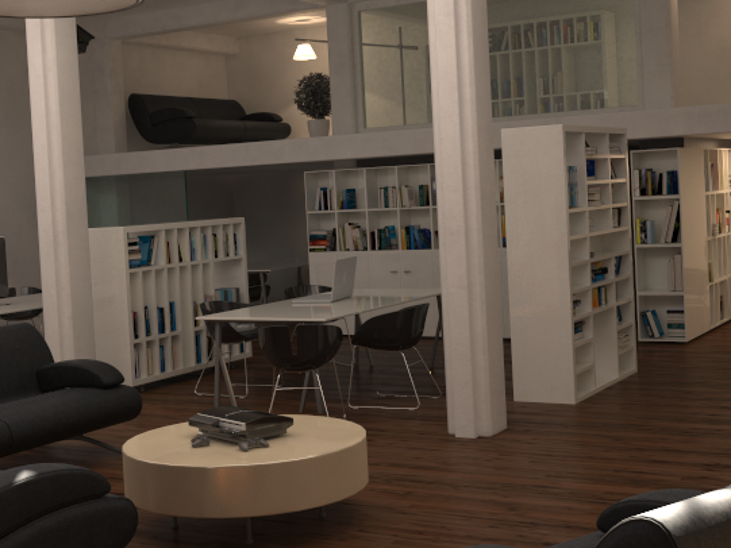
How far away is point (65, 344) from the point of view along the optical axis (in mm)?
12682

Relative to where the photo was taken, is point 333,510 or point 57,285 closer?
point 333,510

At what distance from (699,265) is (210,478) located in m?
10.4

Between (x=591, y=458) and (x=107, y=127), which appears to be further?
(x=107, y=127)

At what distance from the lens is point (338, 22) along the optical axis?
59.0 ft

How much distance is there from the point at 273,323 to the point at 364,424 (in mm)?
1553

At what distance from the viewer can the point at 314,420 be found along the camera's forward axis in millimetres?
8477

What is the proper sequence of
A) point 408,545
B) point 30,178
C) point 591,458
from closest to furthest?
point 408,545
point 591,458
point 30,178

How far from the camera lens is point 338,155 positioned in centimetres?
1715

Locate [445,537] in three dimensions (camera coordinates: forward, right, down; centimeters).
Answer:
(749, 49, 163)

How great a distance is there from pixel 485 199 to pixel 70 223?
188 inches

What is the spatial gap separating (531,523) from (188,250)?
7.52m

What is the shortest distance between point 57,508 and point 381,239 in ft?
37.9

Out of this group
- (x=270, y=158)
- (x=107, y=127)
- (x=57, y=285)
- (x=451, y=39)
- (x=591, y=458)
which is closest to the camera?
(x=591, y=458)

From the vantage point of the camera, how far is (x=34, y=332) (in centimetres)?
1082

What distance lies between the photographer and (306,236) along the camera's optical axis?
23257 millimetres

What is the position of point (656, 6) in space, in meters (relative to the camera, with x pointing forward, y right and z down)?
(15.68, 3.77, -3.49)

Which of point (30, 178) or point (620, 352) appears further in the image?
point (30, 178)

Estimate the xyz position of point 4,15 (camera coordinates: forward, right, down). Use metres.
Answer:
(8.92, -2.74, -1.96)

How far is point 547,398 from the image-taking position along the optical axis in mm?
11861

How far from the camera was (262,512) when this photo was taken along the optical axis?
23.7 feet

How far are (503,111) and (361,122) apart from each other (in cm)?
227

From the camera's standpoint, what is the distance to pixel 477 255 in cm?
1028
